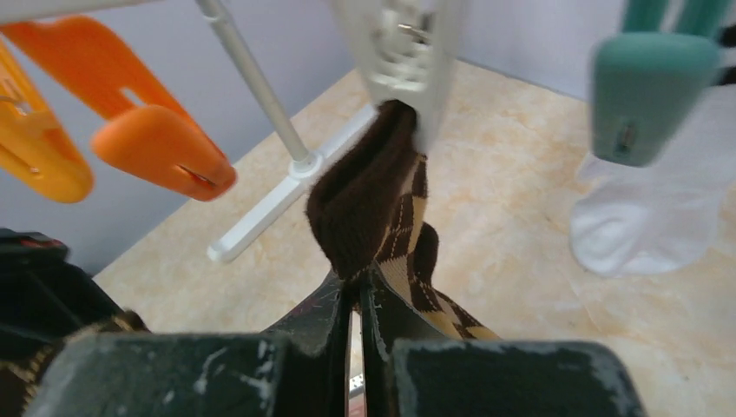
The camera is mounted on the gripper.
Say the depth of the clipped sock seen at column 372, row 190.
0.092 m
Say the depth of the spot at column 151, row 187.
0.646 m
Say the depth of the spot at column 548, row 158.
0.462 m
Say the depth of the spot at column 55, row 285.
0.193 m
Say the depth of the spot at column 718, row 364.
0.297 m
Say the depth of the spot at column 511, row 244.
0.412 m
